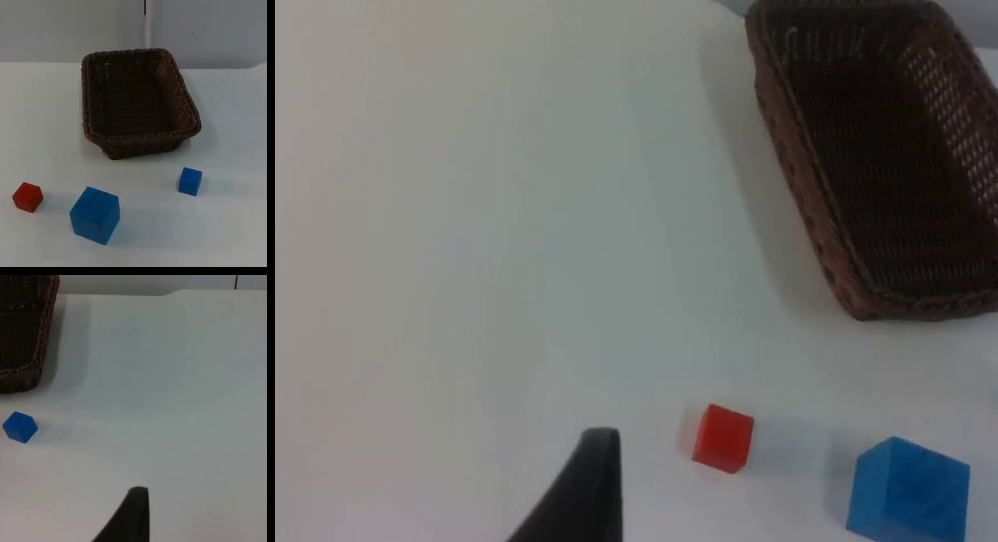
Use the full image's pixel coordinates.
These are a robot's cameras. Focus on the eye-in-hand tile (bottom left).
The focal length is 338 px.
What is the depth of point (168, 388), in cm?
54.1
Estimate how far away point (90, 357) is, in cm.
59.4
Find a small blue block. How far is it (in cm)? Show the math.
Location: (20, 426)
Edges: (9, 438), (31, 416)
Apparent size = √((31 - 9)² + (438 - 416)²) = 31 px
Physical size ≈ 4.4 cm
Distance = focal length · physical size / apparent size = 338 · 4.4 / 31 = 48.0 cm
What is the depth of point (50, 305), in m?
0.59
